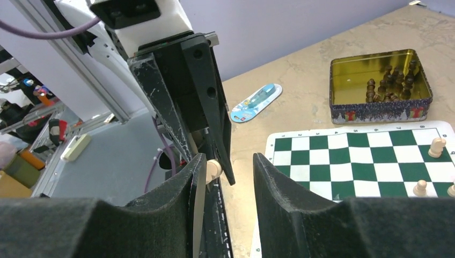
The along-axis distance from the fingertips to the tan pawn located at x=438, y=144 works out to 13.3 centimetres.
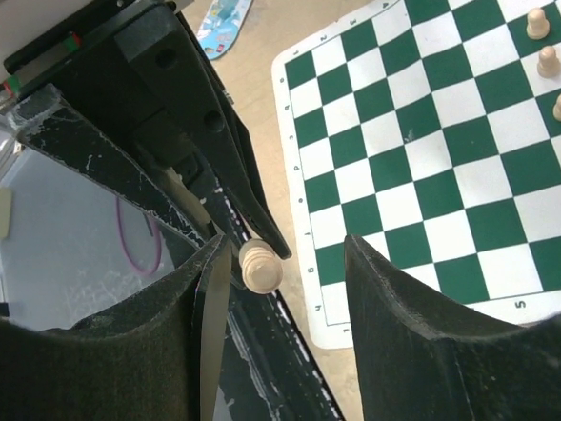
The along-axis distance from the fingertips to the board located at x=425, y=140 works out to 19.1 centimetres.
